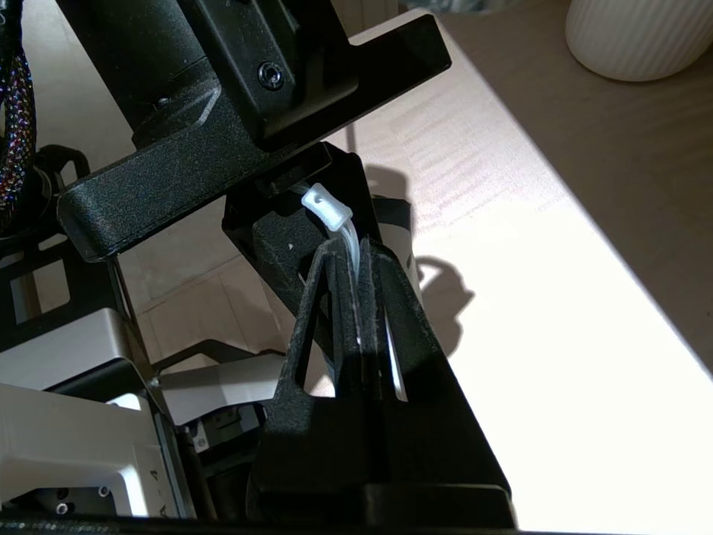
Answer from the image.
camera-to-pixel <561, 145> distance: 13 inches
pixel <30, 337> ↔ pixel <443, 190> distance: 15 inches
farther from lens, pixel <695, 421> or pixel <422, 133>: pixel <422, 133>
